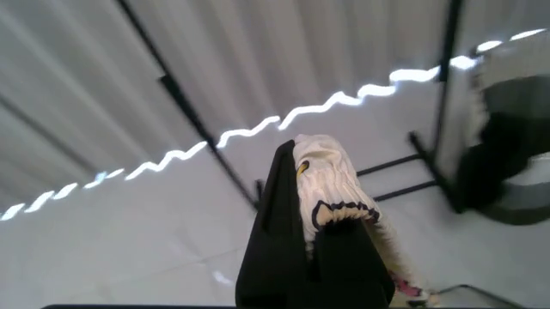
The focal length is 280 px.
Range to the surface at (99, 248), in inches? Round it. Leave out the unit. 53
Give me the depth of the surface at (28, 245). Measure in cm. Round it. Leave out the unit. 149
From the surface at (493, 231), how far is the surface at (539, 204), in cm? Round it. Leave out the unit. 21
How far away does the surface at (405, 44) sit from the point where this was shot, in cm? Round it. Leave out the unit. 143
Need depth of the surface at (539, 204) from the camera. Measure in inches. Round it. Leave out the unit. 29
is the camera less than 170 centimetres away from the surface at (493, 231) Yes.
